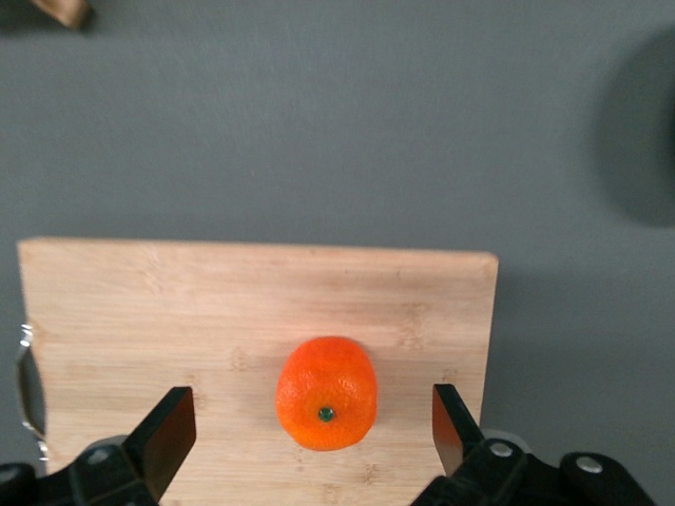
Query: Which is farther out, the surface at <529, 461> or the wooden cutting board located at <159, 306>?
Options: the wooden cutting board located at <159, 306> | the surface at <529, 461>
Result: the wooden cutting board located at <159, 306>
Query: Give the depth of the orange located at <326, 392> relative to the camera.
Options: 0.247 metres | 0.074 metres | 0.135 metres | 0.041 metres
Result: 0.247 metres
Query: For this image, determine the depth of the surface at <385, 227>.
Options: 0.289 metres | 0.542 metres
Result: 0.289 metres
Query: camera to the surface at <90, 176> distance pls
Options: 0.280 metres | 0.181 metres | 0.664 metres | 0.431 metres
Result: 0.280 metres
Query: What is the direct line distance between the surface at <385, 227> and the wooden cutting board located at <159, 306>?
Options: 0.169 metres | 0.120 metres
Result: 0.169 metres
